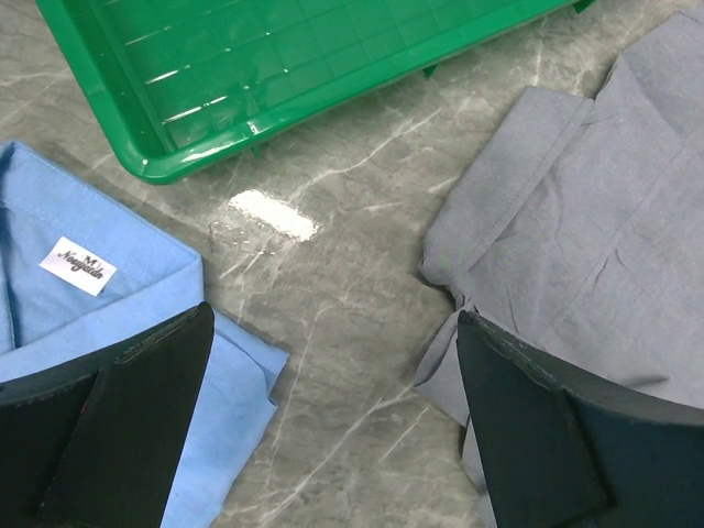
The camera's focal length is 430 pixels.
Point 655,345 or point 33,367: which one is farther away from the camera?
point 655,345
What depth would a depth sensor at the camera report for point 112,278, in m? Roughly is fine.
0.24 m
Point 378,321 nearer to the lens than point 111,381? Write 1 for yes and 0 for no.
0
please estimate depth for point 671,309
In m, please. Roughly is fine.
0.32 m
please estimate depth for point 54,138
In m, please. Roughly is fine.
0.25 m
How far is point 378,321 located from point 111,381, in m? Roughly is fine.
0.21 m
